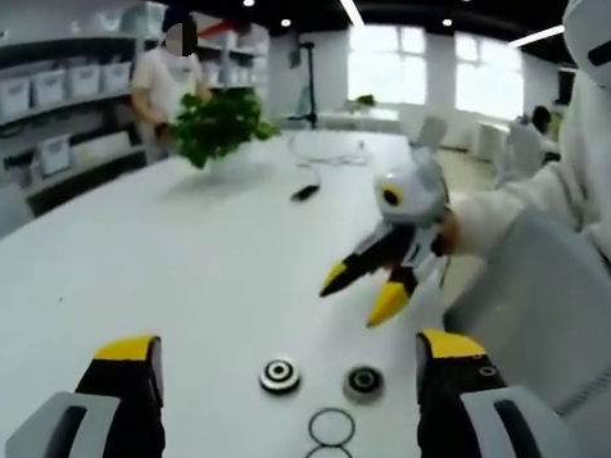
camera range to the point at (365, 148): 130 cm
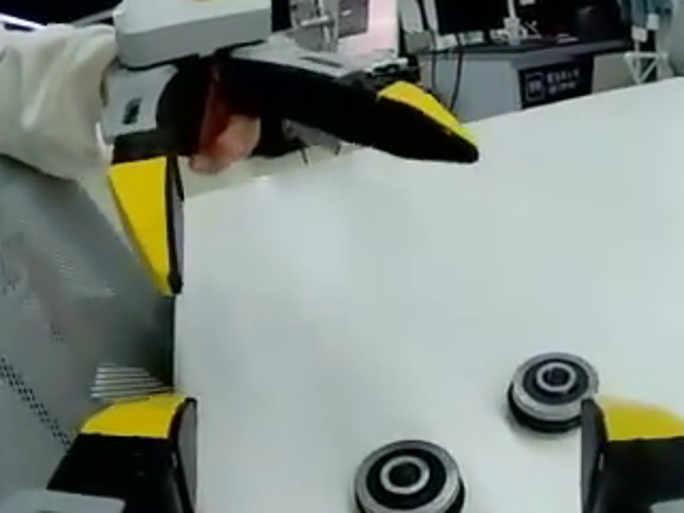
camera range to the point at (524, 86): 198 cm
